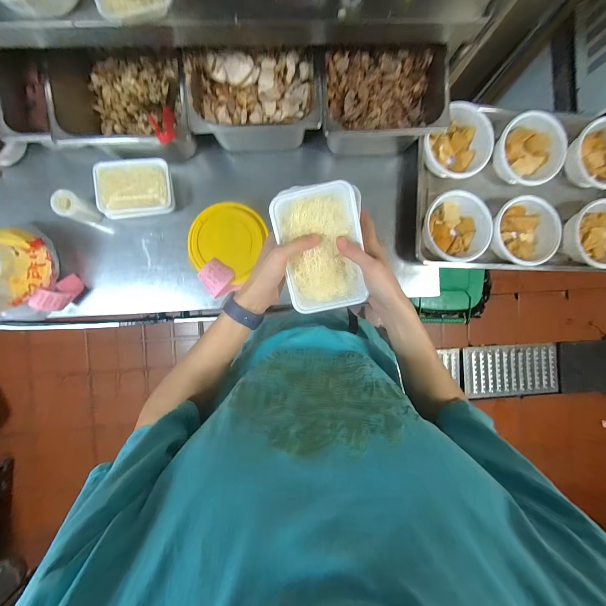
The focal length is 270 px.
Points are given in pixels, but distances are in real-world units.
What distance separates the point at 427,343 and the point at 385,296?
0.328 feet

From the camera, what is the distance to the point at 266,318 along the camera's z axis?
61.7cm

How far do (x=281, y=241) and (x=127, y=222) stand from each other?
52.9 centimetres

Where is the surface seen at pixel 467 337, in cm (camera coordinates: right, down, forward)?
(94.1, 19.7, 155.5)

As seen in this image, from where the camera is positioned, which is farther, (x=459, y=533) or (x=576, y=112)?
(x=576, y=112)

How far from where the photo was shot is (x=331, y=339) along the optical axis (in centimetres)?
42.4

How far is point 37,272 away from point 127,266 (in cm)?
16.7

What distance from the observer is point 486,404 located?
5.006 ft

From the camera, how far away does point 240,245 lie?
566 millimetres

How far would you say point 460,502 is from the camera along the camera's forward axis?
8.05 inches

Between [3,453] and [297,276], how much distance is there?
209.5 cm

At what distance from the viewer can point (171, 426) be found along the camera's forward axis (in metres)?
0.297

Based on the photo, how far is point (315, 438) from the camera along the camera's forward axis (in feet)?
0.808

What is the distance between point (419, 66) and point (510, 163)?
1.152 feet

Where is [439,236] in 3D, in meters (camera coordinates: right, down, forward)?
(0.347, -0.171, 0.692)

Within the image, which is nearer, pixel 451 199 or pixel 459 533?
pixel 459 533

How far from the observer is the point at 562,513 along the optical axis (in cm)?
22.2

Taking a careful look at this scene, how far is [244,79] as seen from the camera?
1.882ft

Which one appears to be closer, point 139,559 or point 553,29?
point 139,559

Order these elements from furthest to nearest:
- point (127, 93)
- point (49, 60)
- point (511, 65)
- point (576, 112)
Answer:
point (511, 65) → point (576, 112) → point (127, 93) → point (49, 60)

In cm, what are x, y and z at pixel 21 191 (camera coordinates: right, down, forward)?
(-71.5, -28.2, 68.9)

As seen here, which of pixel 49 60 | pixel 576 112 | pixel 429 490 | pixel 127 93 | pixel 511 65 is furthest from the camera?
pixel 511 65

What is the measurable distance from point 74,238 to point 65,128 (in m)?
0.262
